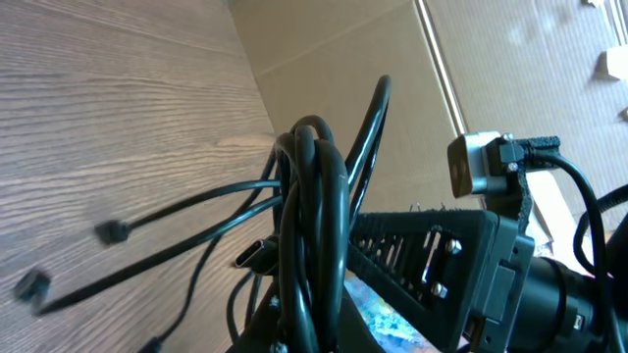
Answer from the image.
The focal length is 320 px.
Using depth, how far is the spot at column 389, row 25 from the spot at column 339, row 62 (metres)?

0.14 metres

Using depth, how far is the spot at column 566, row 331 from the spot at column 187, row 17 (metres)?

0.76 metres

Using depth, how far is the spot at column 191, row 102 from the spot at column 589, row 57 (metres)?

0.76 metres

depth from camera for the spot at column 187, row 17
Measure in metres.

0.66 metres

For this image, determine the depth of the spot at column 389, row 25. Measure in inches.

28 inches

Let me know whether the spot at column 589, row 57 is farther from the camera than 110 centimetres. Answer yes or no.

no

